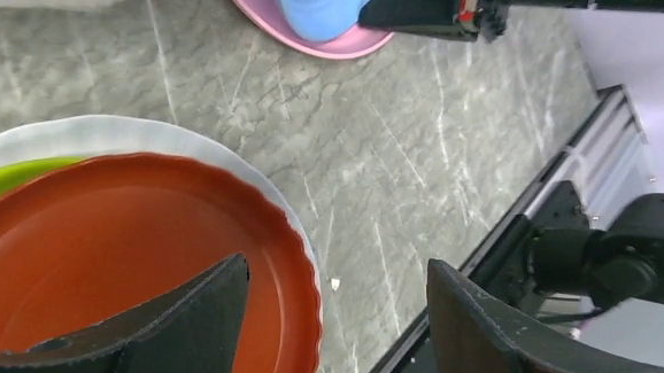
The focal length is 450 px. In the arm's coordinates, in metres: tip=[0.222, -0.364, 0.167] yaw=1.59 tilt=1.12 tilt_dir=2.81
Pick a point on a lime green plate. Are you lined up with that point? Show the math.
Lime green plate: pixel (7, 177)
Going straight down, the gripper lands at: (202, 267)
Offset right in the picture ≈ -0.095 m
Offset up in the picture ≈ 0.032 m
Picture right, in the arm's axes = (cos(yaw), sin(yaw)) = (cos(1.59), sin(1.59)) = (-0.019, 1.000)
Picture up, in the arm's axes = (-sin(yaw), cos(yaw)) = (-1.000, -0.019)
Move = offset right · picture right + offset up · picture up = -0.095 · (-0.019, 1.000) + 0.032 · (-1.000, -0.019) = (-0.030, -0.096) m
New position = tip + move = (0.222, -0.364) + (-0.030, -0.096) = (0.192, -0.460) m
Length of the move = √((-0.030)² + (-0.096)²) = 0.101 m
Lined up (within 0.02 m)? 0.101 ≥ 0.02, so no
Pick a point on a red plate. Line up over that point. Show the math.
Red plate: pixel (94, 239)
Going straight down, the gripper lands at: (202, 267)
Offset right in the picture ≈ -0.064 m
Offset up in the picture ≈ 0.010 m
Picture right, in the arm's axes = (cos(yaw), sin(yaw)) = (cos(1.59), sin(1.59)) = (-0.019, 1.000)
Picture up, in the arm's axes = (-sin(yaw), cos(yaw)) = (-1.000, -0.019)
Move = offset right · picture right + offset up · picture up = -0.064 · (-0.019, 1.000) + 0.010 · (-1.000, -0.019) = (-0.009, -0.064) m
New position = tip + move = (0.222, -0.364) + (-0.009, -0.064) = (0.213, -0.428) m
Length of the move = √((-0.009)² + (-0.064)²) = 0.065 m
Lined up to begin with (within 0.02 m)? 0.065 ≥ 0.02, so no
